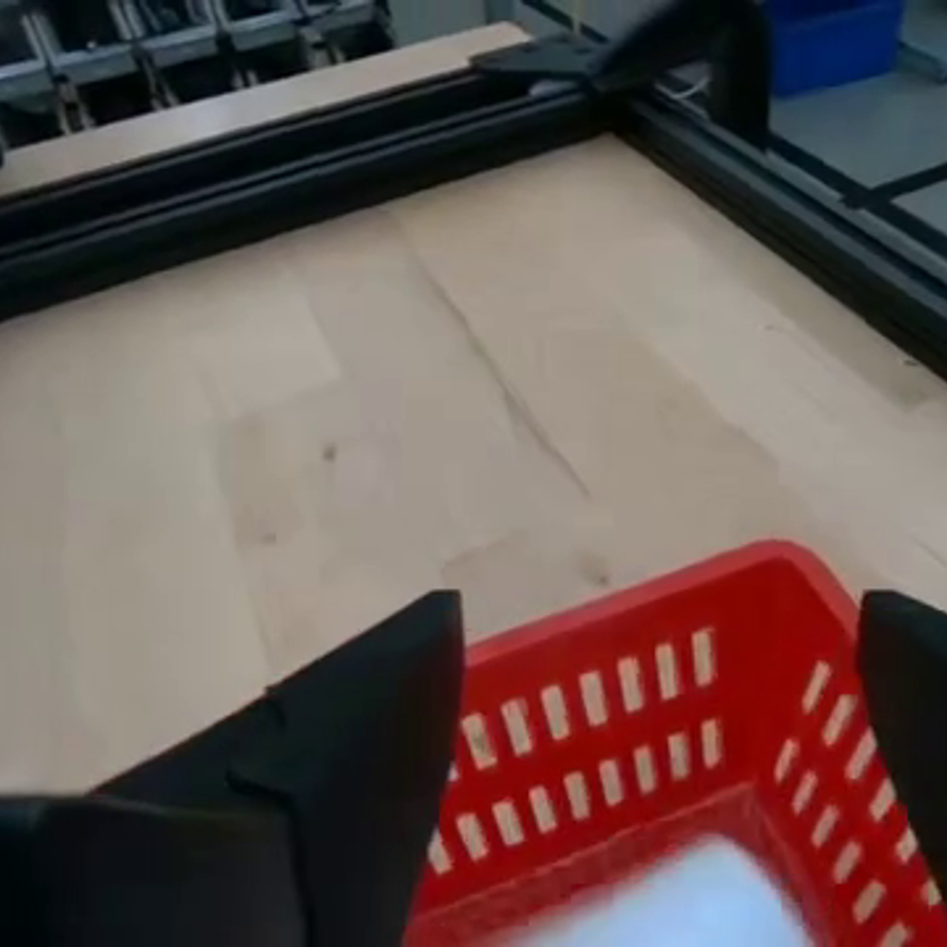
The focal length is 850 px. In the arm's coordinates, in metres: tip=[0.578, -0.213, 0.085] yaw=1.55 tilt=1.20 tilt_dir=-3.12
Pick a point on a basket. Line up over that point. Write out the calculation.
Basket: pixel (637, 711)
Spot straight below the gripper: (672, 866)
Offset right in the image ≈ -0.004 m
Offset up in the image ≈ 0.014 m
Image right, in the arm's axes = (cos(yaw), sin(yaw)) = (cos(1.55), sin(1.55)) = (0.021, 1.000)
Image up, in the arm's axes = (-sin(yaw), cos(yaw)) = (-1.000, 0.021)
Move = offset right * image right + offset up * image up = -0.004 * (0.021, 1.000) + 0.014 * (-1.000, 0.021) = (-0.014, -0.004) m
New position = tip + move = (0.578, -0.213) + (-0.014, -0.004) = (0.564, -0.217) m
Distance to move = sqrt((-0.014)^2 + (-0.004)^2) = 0.015 m
Lined up before the move (within 0.02 m)? 0.015 < 0.02, so yes
